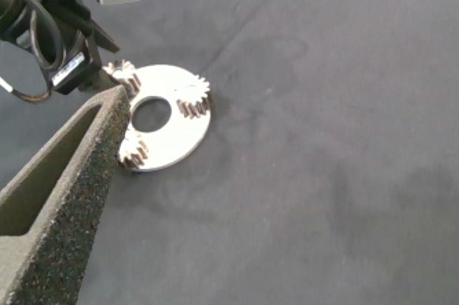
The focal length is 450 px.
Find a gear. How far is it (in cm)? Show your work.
Location: (194, 92)
Edges: (178, 99), (211, 94)
Span in the image = √((211 - 178)² + (99 - 94)²) = 33 px
Actual span ≈ 3.7 cm
Distance = focal length × actual span / span in the image = 450 × 3.7 / 33 = 50.5 cm
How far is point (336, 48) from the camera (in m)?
0.550
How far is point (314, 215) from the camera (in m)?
0.449
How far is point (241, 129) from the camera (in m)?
0.506
